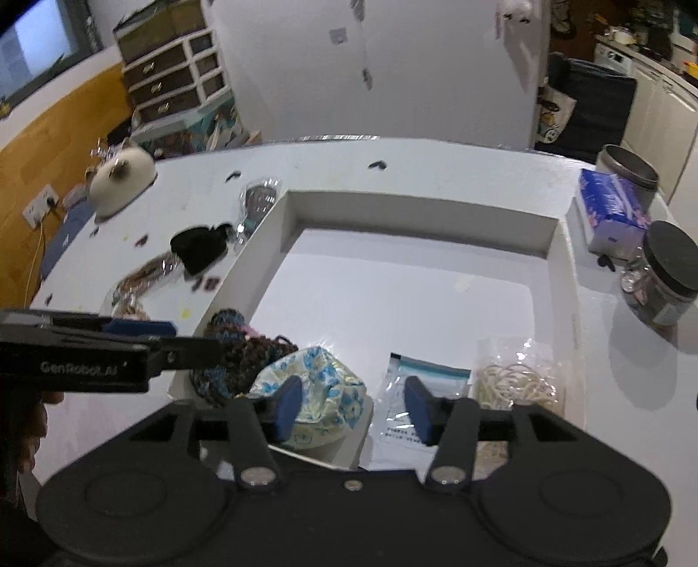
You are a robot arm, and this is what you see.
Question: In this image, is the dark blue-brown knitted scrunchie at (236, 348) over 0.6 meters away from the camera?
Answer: No.

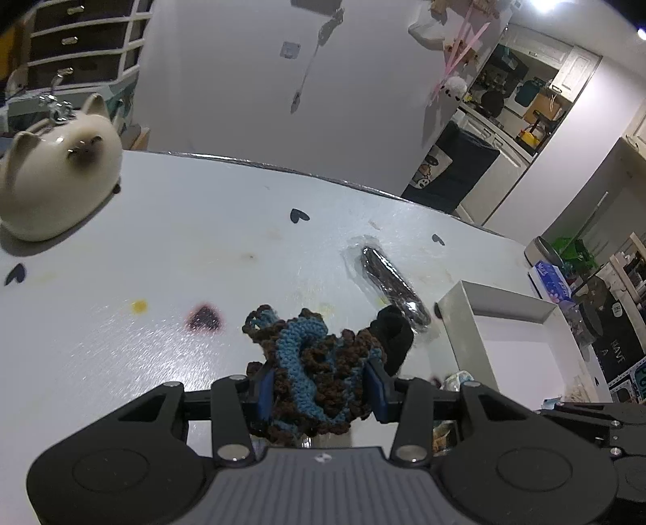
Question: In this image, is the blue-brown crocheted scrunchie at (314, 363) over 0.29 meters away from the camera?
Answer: No.

